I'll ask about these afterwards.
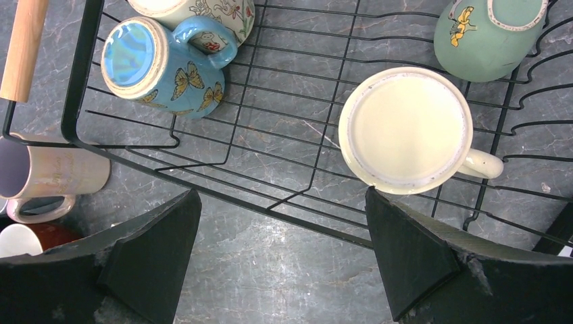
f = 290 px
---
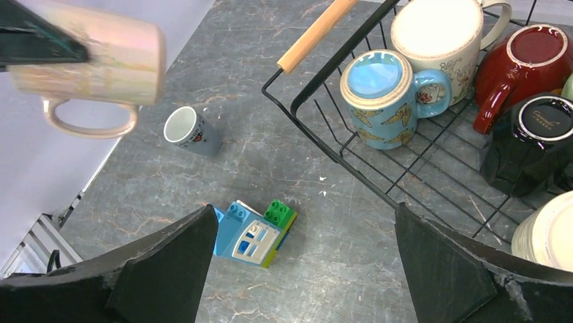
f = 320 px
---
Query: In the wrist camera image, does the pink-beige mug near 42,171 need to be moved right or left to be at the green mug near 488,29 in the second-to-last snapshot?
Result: right
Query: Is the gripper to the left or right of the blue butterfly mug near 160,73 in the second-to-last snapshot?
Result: right
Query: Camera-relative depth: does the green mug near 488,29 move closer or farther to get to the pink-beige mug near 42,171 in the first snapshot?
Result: farther
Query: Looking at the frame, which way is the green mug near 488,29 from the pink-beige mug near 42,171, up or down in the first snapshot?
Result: up
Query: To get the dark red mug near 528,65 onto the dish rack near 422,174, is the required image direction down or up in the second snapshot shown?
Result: down
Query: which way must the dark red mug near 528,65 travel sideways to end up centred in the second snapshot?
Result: left
